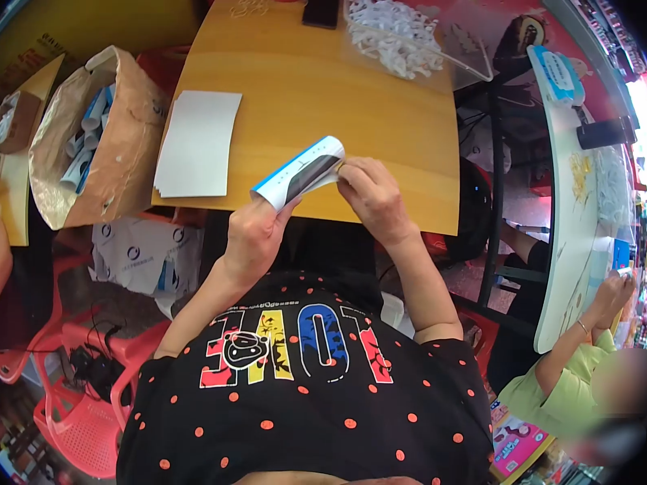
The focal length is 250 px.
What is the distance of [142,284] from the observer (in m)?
0.637

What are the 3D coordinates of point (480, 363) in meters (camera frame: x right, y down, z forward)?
(0.617, 0.468, 0.738)

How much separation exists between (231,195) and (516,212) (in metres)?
1.586

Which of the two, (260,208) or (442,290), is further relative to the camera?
(442,290)

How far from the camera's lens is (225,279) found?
28.8cm

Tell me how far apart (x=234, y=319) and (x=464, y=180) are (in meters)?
0.616

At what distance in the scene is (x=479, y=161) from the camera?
96.4 cm

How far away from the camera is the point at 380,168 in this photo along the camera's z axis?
287 millimetres

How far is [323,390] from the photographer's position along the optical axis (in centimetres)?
18.2

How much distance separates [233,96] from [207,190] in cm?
17.4

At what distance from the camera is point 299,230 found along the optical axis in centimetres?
58.2

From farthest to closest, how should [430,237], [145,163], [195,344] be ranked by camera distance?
[430,237] > [145,163] > [195,344]

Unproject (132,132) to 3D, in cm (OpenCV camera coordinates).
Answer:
(-32.6, -19.1, 30.3)

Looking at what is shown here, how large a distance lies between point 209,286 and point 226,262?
0.148ft

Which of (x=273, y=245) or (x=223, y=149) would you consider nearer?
(x=273, y=245)

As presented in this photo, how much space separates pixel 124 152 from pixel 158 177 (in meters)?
0.080

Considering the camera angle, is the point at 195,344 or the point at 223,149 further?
the point at 223,149

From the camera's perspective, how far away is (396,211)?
0.951 feet

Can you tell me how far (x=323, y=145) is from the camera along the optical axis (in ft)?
0.931

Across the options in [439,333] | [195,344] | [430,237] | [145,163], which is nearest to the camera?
[195,344]

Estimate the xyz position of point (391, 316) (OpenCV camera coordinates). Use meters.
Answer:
(0.192, 0.207, 0.659)

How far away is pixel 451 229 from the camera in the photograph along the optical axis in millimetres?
460

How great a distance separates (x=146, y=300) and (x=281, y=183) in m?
1.109
